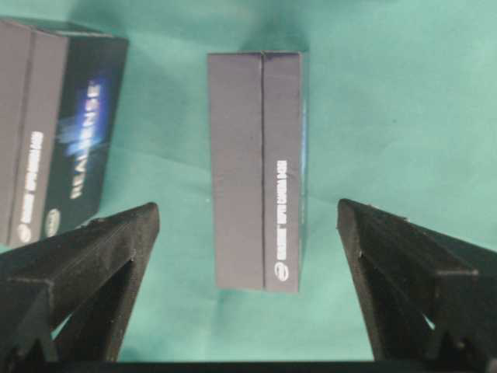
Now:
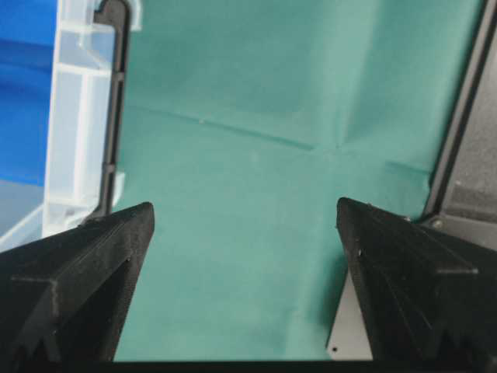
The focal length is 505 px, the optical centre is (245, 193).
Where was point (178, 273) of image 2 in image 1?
[493, 99]
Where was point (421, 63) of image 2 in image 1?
out of view
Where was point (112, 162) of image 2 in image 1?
out of view
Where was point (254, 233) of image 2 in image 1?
out of view
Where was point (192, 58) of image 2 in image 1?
out of view
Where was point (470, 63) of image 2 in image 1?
out of view
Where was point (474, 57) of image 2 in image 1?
out of view
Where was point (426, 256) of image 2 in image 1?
on the gripper
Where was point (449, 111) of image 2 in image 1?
out of view
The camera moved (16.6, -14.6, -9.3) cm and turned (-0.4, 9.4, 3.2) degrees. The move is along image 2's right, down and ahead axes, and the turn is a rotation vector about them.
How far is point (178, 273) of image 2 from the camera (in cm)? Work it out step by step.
Match in image 1: (493, 99)
Lens distortion: small
With the camera's turn undone = (493, 99) rotated by (0.4, -9.4, -3.2) degrees = (392, 91)
Parallax in x = 392 - 178 = 214 px
Pixels from centre = 392 - 245 = 147 px
Depth = (focal length * move right - pixels from centre * move ahead) / parallax = (505 * 16.6 - 147 * (-9.3)) / 214 = (8383 - (-1367.1)) / 214 = 9750.1 / 214 = 45.6 cm
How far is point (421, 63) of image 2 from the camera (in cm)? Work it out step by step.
Match in image 1: out of view, so can't triangulate
Estimated depth: about 40.7 cm
